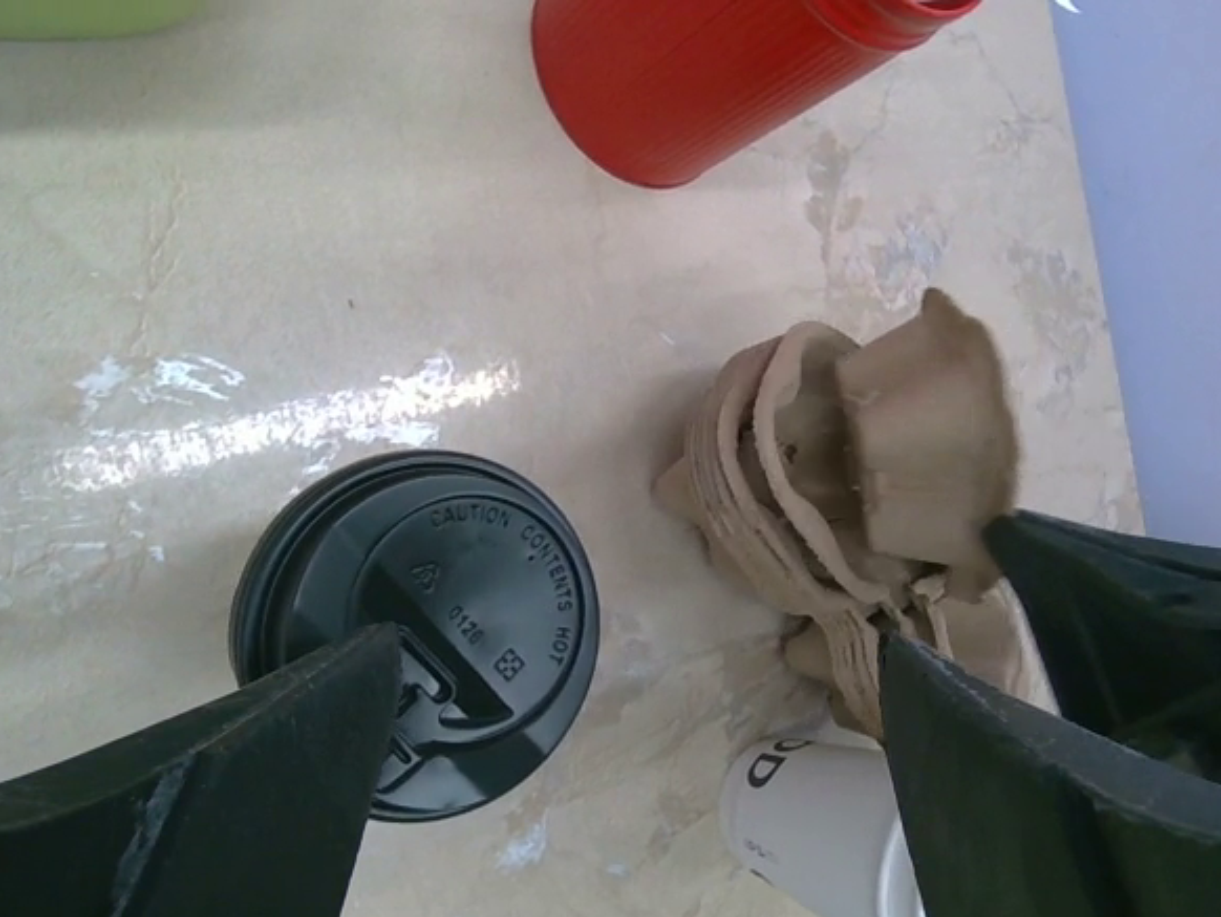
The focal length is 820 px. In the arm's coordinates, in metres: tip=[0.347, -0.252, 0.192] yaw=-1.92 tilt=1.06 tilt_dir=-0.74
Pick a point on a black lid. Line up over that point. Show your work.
Black lid: pixel (437, 544)
Spot straight below the gripper: (497, 630)
Error right in the picture ≈ -0.016 m
Error up in the picture ≈ 0.021 m
Picture right, in the arm's axes = (cos(yaw), sin(yaw)) = (cos(-1.92), sin(-1.92)) = (-0.342, -0.940)
Picture up, in the arm's axes = (-sin(yaw), cos(yaw)) = (0.940, -0.342)
Move = error right × picture right + error up × picture up = -0.016 × (-0.342, -0.940) + 0.021 × (0.940, -0.342) = (0.025, 0.008) m
Target = tip + move = (0.347, -0.252) + (0.025, 0.008) = (0.372, -0.244) m
Distance to move = √(0.025² + 0.008²) = 0.026 m
Lined up to begin with (within 0.02 m)? 0.026 ≥ 0.02, so no
